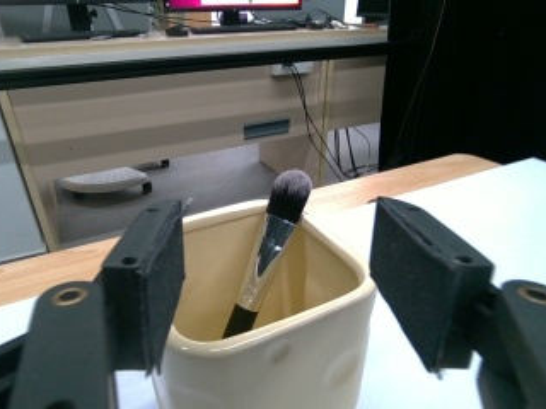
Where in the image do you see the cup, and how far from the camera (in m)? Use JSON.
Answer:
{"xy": [263, 350], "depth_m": 0.111}

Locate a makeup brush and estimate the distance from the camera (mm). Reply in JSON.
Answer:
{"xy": [272, 247], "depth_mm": 174}

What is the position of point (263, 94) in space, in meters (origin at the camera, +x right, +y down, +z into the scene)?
(-0.039, -0.430, 1.448)

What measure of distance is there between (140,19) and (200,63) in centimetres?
100.8

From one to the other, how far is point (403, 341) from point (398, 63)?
1.346 metres

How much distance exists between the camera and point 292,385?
12.7cm

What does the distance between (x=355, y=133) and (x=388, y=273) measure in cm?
183.0

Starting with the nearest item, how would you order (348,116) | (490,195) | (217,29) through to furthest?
1. (490,195)
2. (217,29)
3. (348,116)

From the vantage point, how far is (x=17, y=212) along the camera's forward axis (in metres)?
1.161

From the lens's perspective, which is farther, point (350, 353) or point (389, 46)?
point (389, 46)

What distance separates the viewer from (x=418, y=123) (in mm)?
1454

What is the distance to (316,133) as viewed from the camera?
5.518 ft

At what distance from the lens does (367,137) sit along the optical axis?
188.8cm

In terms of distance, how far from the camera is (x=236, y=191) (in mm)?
1858

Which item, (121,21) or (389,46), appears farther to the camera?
(121,21)

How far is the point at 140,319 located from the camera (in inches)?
2.74

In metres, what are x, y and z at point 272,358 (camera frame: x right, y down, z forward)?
(0.000, 0.048, 0.115)

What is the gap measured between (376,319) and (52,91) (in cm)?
121.6

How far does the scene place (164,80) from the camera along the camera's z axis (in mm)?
1247
